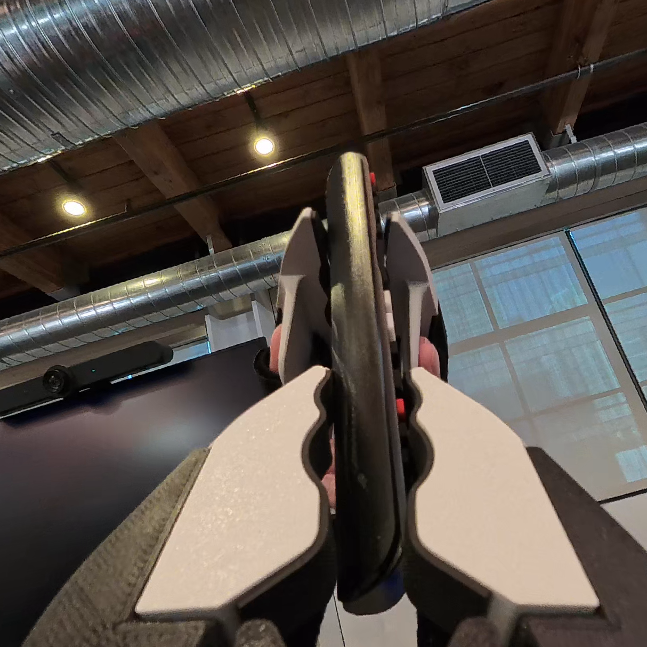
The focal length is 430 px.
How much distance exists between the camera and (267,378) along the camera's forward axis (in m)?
0.22

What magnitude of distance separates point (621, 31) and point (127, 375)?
11.338 ft

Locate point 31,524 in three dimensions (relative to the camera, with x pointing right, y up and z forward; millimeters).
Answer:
(-1157, -822, 1760)

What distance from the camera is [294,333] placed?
0.19 m

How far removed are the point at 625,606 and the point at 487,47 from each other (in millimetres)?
3267

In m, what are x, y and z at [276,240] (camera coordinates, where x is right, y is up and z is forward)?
(-0.274, 0.502, 2.961)

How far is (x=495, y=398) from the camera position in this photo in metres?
2.98

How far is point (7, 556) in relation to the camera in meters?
1.73

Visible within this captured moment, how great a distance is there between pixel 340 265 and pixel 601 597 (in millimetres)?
124

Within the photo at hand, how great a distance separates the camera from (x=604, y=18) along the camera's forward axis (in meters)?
2.35

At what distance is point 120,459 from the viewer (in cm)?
177.6

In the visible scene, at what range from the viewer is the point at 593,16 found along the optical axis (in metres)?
2.34

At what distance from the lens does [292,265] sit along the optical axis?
0.19 metres

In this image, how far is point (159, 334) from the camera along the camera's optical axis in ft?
12.17

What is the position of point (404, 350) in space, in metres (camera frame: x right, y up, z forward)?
(0.036, -0.013, 0.180)
